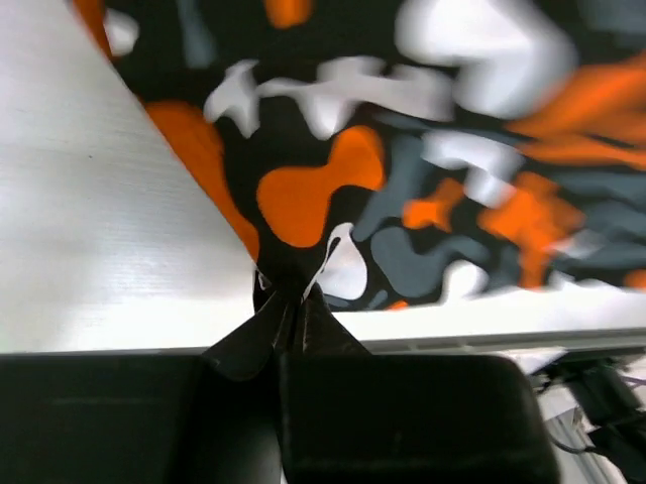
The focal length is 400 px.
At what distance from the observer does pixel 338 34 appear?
0.12 metres

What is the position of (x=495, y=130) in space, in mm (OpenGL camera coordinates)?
(77, 49, -168)

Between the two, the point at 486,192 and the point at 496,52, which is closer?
the point at 496,52

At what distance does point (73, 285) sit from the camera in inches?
7.02

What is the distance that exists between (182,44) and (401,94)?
7.6cm

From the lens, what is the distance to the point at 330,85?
135 mm

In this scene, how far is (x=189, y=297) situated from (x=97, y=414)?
0.18m

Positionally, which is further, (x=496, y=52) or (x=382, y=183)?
(x=382, y=183)

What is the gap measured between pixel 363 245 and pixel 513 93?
95 millimetres

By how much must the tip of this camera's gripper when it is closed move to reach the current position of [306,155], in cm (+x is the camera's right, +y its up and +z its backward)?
(0.2, 5.2, -0.6)

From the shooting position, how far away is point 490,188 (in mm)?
197

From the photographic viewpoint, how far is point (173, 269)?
18.7cm

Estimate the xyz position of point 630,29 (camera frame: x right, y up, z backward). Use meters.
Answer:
(0.116, 0.080, -0.145)

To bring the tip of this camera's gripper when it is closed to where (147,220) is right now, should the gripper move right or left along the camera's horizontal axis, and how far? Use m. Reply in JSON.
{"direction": "left", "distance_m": 0.063}

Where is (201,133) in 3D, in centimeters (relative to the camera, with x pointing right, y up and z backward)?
(-4.0, 3.9, -13.7)

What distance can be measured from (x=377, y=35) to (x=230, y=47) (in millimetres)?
46

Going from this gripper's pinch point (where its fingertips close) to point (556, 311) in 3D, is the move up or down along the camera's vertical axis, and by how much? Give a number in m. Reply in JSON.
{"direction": "down", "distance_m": 0.041}

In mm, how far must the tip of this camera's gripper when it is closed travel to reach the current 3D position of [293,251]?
32

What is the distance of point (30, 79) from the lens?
11.1 centimetres

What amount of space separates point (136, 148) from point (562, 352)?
0.48m

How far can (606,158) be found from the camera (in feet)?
0.65

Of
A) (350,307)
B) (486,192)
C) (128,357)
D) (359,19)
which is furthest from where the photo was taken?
(350,307)

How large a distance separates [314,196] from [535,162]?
0.360 feet

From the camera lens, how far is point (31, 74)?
11.0cm

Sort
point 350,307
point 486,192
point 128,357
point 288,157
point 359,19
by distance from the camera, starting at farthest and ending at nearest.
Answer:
point 350,307, point 486,192, point 288,157, point 359,19, point 128,357

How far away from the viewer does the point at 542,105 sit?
0.535 ft
